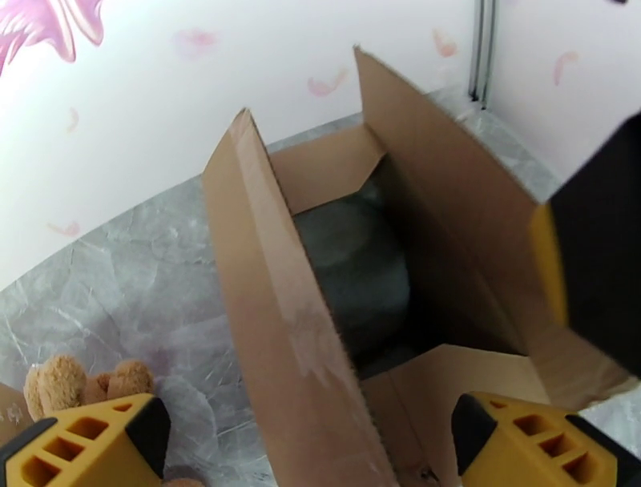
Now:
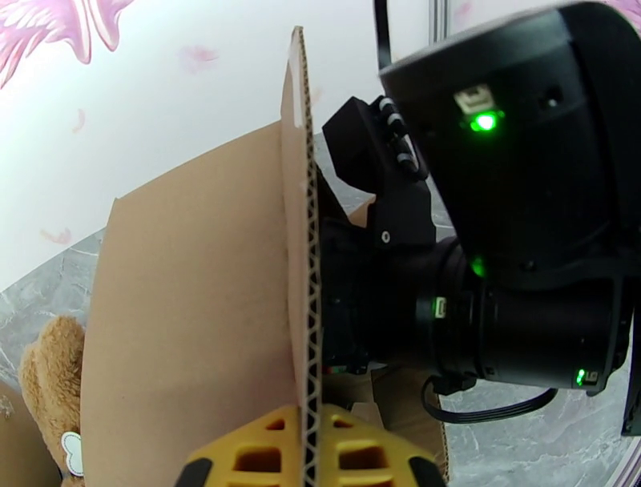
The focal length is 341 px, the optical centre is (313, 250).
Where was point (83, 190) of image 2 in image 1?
[86, 185]
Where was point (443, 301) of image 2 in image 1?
moved
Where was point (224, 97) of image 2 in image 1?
[230, 83]
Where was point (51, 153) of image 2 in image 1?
[49, 153]
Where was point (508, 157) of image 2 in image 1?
moved
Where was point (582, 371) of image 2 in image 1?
moved
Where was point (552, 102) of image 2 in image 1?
moved
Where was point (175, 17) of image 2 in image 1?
[164, 0]
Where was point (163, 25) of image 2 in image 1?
[152, 11]
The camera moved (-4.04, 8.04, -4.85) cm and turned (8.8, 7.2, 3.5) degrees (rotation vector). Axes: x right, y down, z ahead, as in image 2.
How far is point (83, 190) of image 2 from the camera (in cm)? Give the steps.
In image 1: (86, 185)
Lens distortion: too large to triangulate
Depth ≈ 42.9 cm
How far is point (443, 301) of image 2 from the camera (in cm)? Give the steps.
In image 1: it moved, so can't triangulate
Depth ≈ 11.2 cm
